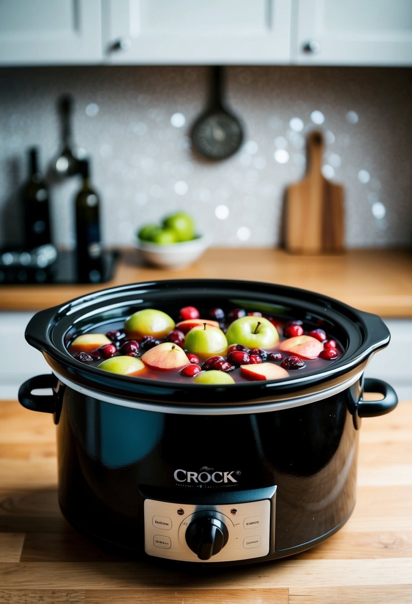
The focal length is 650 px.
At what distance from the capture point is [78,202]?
219 cm

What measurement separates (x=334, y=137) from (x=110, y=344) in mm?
1846

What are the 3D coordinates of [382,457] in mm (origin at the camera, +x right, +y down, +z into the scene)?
(266, 233, 972)

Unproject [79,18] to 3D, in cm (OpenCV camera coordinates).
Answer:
(-38, -85, 193)

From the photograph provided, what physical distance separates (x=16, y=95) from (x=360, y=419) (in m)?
2.04

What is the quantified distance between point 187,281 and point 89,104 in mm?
1570

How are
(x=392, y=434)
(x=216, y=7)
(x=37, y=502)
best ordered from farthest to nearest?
(x=216, y=7), (x=392, y=434), (x=37, y=502)

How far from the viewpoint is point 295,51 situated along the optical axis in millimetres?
1975

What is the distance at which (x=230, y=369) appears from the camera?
2.55 ft

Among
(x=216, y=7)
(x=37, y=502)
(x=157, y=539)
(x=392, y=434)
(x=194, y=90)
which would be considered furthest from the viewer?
(x=194, y=90)

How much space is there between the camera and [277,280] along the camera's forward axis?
2.08m

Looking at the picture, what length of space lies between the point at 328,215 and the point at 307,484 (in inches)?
73.6

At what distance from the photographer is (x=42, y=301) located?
191 centimetres

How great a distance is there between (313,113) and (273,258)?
566 mm

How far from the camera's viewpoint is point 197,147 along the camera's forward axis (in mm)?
2434

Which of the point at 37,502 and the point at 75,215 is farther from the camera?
the point at 75,215

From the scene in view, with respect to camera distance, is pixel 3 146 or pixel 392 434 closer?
pixel 392 434

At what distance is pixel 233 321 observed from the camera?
3.23 ft

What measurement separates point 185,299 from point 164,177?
1.51m

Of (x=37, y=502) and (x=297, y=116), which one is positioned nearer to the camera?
(x=37, y=502)

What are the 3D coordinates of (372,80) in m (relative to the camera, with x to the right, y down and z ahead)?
(0.62, -0.82, 2.40)

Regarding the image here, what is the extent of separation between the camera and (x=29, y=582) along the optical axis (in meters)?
0.70

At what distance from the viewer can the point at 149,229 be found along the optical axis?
2.20 meters
